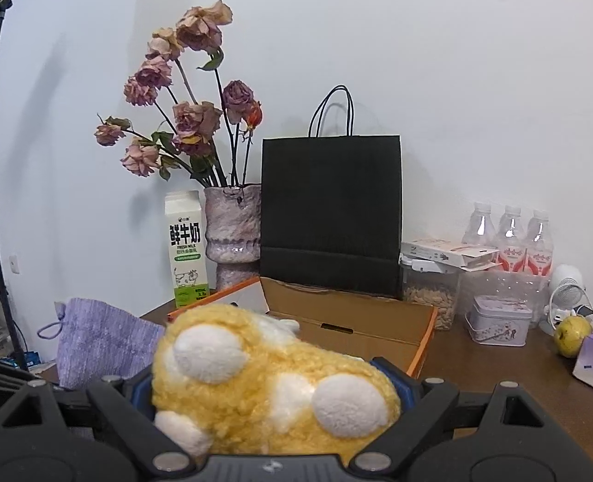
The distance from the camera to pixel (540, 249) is 513 mm.
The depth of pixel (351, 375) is 88 mm.
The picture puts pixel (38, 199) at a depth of 1031 mm.
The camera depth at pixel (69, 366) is 169 mm.
